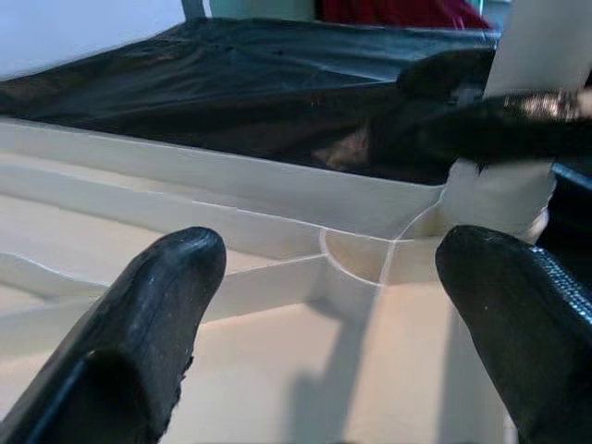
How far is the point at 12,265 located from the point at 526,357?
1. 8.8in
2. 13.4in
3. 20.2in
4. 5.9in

1.

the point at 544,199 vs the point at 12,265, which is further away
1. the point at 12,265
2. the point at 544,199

1.

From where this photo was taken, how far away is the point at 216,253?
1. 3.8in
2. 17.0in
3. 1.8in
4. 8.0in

1.

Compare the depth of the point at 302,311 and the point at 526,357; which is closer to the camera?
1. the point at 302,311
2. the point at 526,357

2.

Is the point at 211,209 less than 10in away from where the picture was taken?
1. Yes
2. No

1.

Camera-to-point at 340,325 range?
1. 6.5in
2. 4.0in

1.

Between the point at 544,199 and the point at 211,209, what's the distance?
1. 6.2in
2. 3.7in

1.

